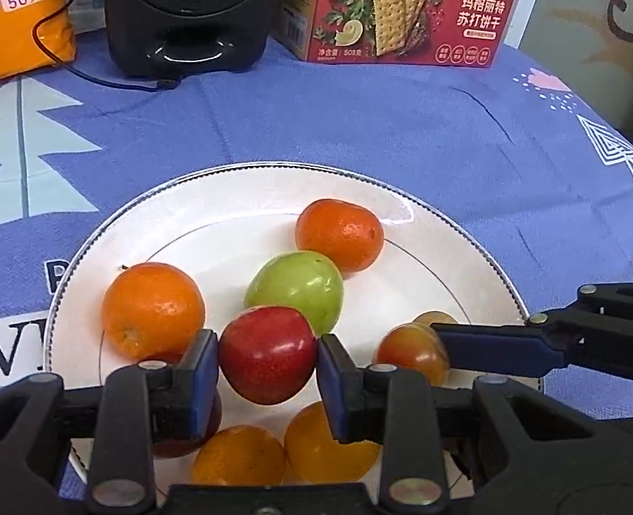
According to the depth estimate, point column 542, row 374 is 16 cm from the camera.
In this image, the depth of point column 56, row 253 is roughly 21 cm.
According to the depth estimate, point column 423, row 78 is 40 cm from the camera.
